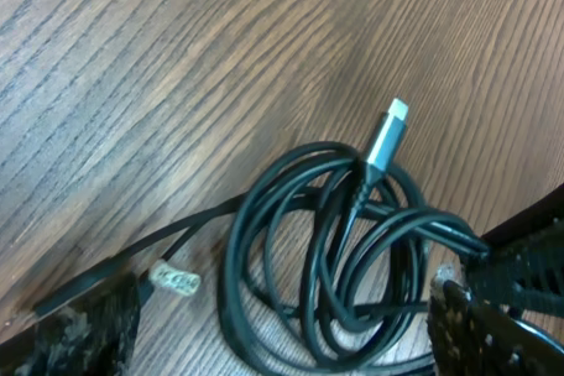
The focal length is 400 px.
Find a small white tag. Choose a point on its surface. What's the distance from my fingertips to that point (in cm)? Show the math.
Where the fingertips would meet: pixel (286, 296), depth ≈ 9.5 cm
Small white tag: pixel (183, 282), depth ≈ 19.2 cm
Ahead = object depth − fingertip depth = 19.2 − 9.5 = 9.7 cm
Right of the fingertips ≈ -5.0 cm
Down from the fingertips ≈ 2.8 cm
Distance = √(ahead² + right² + down²) = √(9.7² + (-5.0)² + 2.8²) = 11.3 cm
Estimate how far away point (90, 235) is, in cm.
17.9
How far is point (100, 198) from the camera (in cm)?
18.3
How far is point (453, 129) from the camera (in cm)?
29.4
